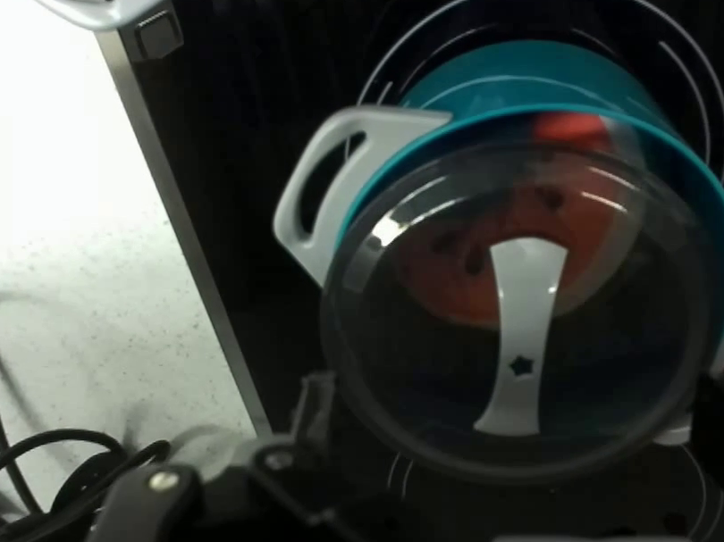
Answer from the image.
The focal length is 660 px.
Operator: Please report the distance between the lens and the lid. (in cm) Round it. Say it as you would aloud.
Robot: seventeen centimetres
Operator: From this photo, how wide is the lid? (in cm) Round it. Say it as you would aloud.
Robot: ten centimetres
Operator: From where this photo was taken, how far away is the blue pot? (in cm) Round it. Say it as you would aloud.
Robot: seventeen centimetres
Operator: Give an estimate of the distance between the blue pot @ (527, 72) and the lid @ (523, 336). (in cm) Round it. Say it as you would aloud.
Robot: seven centimetres
